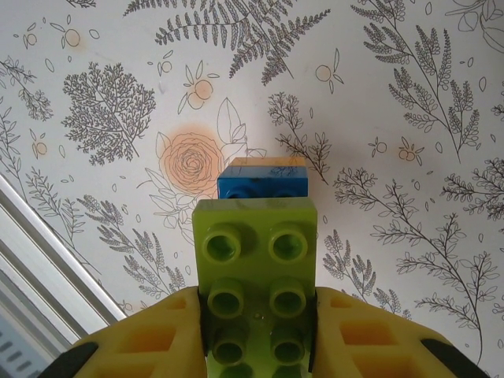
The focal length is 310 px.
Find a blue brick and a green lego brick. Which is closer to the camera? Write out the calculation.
Blue brick: at (239, 181), depth ~ 10.5 cm
Green lego brick: at (256, 243), depth ~ 7.9 cm
Depths: 7.9 < 10.5
Answer: green lego brick
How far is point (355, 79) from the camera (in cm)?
16.4
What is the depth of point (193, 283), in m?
0.210
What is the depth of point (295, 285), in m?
0.079
